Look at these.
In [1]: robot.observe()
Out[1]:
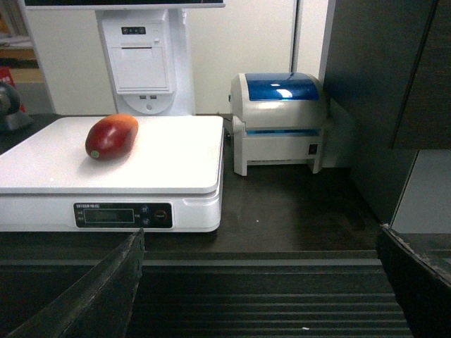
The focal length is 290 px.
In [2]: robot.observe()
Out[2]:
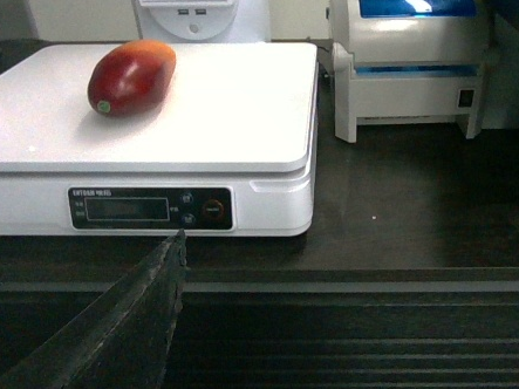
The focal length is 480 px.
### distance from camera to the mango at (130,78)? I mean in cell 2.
about 39.8 cm

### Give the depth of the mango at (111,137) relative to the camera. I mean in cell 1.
about 39.8 cm

